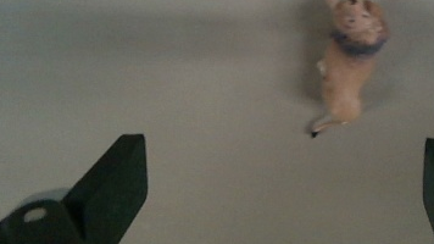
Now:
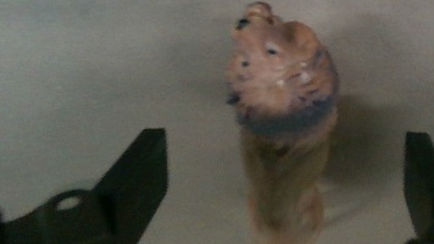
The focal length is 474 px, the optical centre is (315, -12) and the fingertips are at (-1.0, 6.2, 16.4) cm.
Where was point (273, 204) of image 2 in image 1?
[346, 91]
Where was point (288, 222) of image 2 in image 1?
[352, 101]
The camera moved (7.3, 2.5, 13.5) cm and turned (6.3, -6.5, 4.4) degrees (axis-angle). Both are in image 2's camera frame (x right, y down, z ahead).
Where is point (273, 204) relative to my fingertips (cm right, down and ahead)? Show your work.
Same point in image 1: (346, 91)
Lens distortion: small
Corrected for the turn = (346, 91) rotated by (-6.3, 6.5, -4.4) degrees = (413, 144)
Parallax in x = 413 - 273 = 140 px
Pixels from centre = 413 - 315 = 98 px
Depth = (focal length · move right - pixels from centre · move ahead) / parallax = (474 · 7.3 - 98 · 13.5) / 140 = (3460.2 - 1323) / 140 = 2137.2 / 140 = 15.3 cm
Right of the camera = (x - centre x) · depth / focal length = (273 - 315) · 15.3 / 474 = -1.4 cm
Down from the camera = (y - centre y) · depth / focal length = (204 - (-12)) · 15.3 / 474 = 7.0 cm
From the fingertips = (right, down, depth) - fingertips = (-1.4, 7.0, 15.3) - (-1.0, 6.2, 16.4) = (-0.4, 0.8, -1.1) cm
Between the fingers? yes
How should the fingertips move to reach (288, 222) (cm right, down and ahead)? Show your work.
Same point in image 1: (352, 101)
Lens distortion: small
Corrected for the turn = (352, 101) rotated by (-6.3, 6.5, -4.4) degrees = (420, 155)
Parallax in x = 420 - 288 = 132 px
Pixels from centre = 420 - 315 = 105 px
Depth = (focal length · move right - pixels from centre · move ahead) / parallax = (474 · 7.3 - 105 · 13.5) / 132 = (3460.2 - 1417.5) / 132 = 2042.7 / 132 = 15.5 cm
Right of the camera = (x - centre x) · depth / focal length = (288 - 315) · 15.5 / 474 = -0.9 cm
Down from the camera = (y - centre y) · depth / focal length = (222 - (-12)) · 15.5 / 474 = 7.7 cm
From the fingertips = (right, down, depth) - fingertips = (-0.9, 7.7, 15.5) - (-1.0, 6.2, 16.4) = (0.1, 1.5, -0.9) cm
Between the fingers? maybe
